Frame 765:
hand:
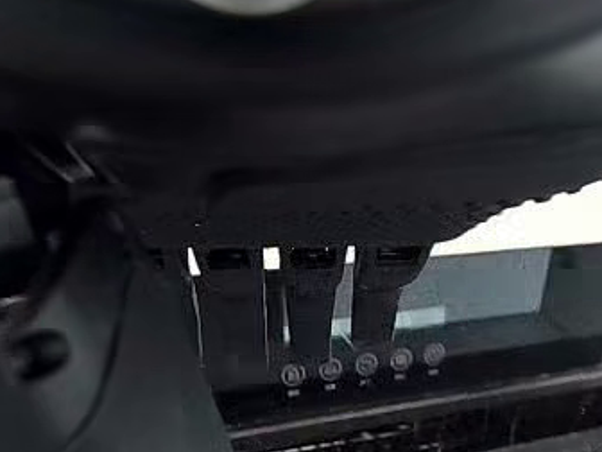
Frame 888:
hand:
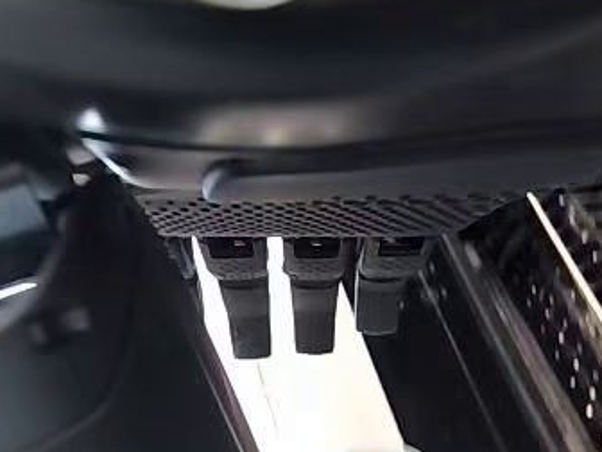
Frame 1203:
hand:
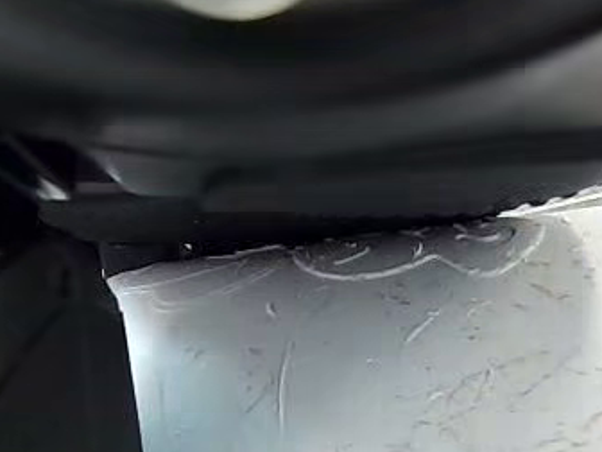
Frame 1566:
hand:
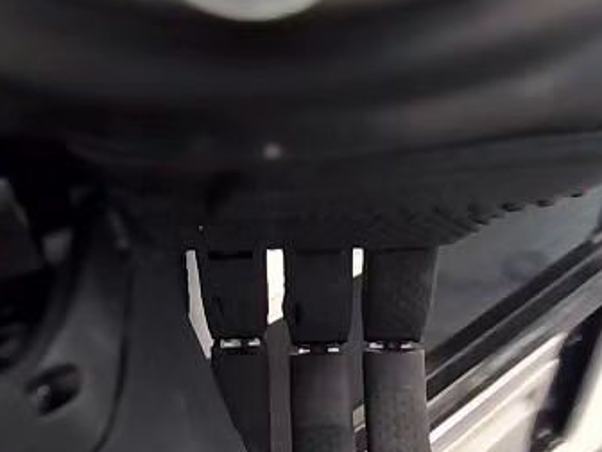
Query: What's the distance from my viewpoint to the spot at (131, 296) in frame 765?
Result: around 5.9 centimetres
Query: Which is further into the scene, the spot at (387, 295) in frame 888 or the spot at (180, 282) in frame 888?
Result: the spot at (387, 295) in frame 888
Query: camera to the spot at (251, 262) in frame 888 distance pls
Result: around 14.5 centimetres
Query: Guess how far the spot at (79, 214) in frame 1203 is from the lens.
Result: around 9.0 centimetres
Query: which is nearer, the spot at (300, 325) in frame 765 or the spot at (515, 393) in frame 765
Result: the spot at (300, 325) in frame 765
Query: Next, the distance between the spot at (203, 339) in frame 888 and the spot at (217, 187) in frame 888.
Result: around 1.9 centimetres
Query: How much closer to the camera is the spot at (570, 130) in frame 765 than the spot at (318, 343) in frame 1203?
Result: 2.5 centimetres
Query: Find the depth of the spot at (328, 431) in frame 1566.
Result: around 13.5 centimetres
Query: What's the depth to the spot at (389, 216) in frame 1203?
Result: around 8.6 centimetres
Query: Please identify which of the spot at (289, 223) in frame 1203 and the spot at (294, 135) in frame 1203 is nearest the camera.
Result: the spot at (294, 135) in frame 1203
